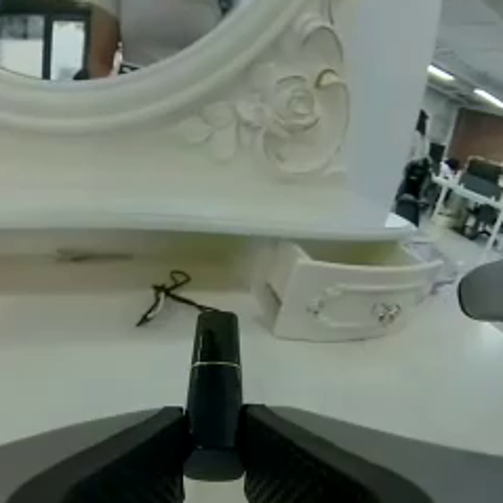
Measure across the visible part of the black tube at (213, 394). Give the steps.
Real span ≈ 1.9 cm
Edges: (188, 394), (241, 396)
Apparent span = sqrt((241 - 188)^2 + (396 - 394)^2) = 53 px
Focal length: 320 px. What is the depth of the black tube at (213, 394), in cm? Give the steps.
Depth = focal length * real span / apparent span = 320 * 1.9 / 53 = 11.5 cm
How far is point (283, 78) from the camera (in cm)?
32.2
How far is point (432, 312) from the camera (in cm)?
33.9
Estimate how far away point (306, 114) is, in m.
0.34
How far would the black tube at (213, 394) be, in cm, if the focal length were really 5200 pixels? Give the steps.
Depth = focal length * real span / apparent span = 5200 * 1.9 / 53 = 186.4 cm
